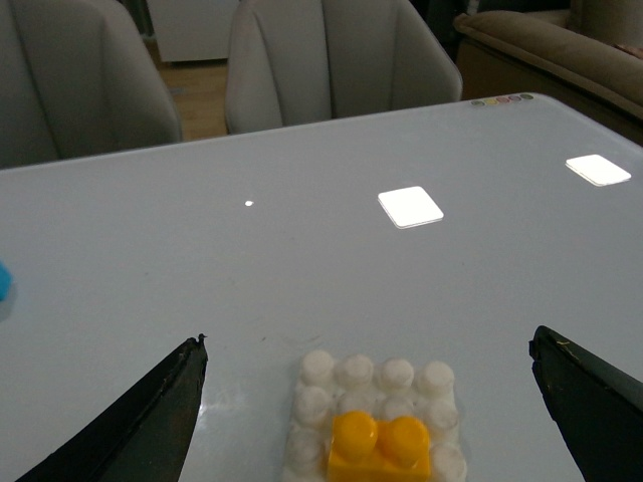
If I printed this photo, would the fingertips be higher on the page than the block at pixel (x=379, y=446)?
Yes.
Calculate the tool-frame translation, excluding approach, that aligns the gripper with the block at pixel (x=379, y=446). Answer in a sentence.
Go 1.0 inches to the right and 6.3 inches down.
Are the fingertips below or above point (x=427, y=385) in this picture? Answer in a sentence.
The fingertips appear above point (x=427, y=385) in the picture.
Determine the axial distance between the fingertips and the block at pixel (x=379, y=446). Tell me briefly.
About 2.9 inches.
